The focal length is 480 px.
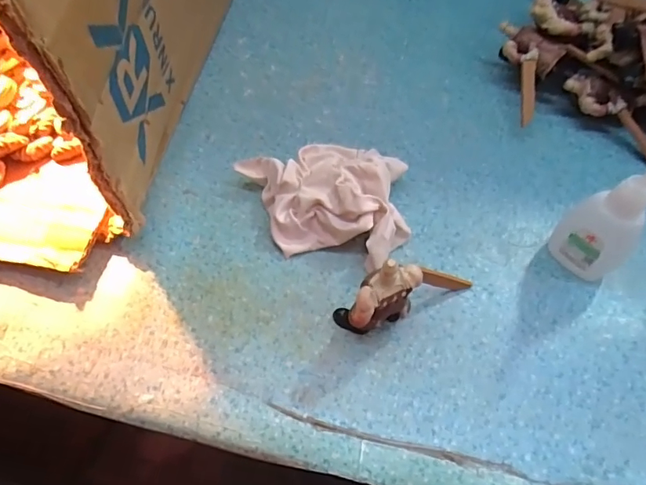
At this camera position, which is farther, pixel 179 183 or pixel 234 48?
pixel 234 48

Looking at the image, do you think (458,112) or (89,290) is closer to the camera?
(89,290)

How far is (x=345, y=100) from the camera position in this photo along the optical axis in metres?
0.331

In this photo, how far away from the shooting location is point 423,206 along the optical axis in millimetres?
287

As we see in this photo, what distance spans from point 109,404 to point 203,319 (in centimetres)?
5.8

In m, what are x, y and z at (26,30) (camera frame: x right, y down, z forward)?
(-0.096, -0.068, 0.154)

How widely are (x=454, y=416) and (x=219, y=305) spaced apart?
129 mm

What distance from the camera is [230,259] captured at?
266 millimetres

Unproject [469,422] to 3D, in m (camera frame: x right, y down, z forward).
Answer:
(0.068, 0.084, 0.222)

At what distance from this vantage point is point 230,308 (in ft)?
0.826

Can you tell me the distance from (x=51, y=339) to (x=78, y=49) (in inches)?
5.59

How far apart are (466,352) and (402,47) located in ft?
0.774

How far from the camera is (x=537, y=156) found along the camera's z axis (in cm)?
30.7

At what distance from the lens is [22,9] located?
150 mm

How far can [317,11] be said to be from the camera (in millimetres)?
381

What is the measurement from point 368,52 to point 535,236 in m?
0.184

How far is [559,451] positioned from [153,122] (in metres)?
0.269

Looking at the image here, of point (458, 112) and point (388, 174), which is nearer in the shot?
point (388, 174)

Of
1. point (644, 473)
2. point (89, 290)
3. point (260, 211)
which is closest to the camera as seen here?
point (644, 473)

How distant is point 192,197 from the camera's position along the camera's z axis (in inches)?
11.30

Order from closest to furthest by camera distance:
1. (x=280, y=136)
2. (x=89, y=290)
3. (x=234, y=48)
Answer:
(x=89, y=290), (x=280, y=136), (x=234, y=48)

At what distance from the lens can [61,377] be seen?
0.231 meters

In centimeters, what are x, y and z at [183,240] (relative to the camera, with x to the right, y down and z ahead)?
(-8.0, -0.1, 27.1)
